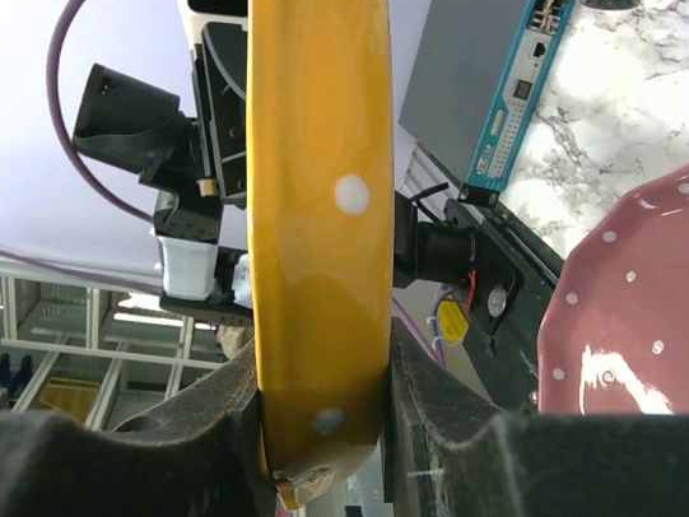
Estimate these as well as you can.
[request] The point at (345, 7) is how far from the camera, in cm? Digits only.
[reply] 9.1
[request] Depth of the point at (437, 73) from the viewer, in cm? Digits only.
[reply] 61.8
[request] Depth reading at the point at (504, 65), in cm? Digits only.
[reply] 45.0
[request] Camera-to-point at (324, 189) range, in cm? Digits only.
[reply] 9.0
[request] What is the direct line distance between the point at (504, 65) and the point at (399, 297), in cm? Digits only.
[reply] 37.2
[request] Quick sanity check: the point at (252, 256) more than 22 cm out from the camera? Reply YES or NO.
[reply] NO.
[request] How far back from the lens is the point at (399, 297), in cm? Digits only.
[reply] 73.3
[request] What's the straight distance from the point at (324, 189) over to the point at (345, 7), in cm? Digits only.
[reply] 3.3
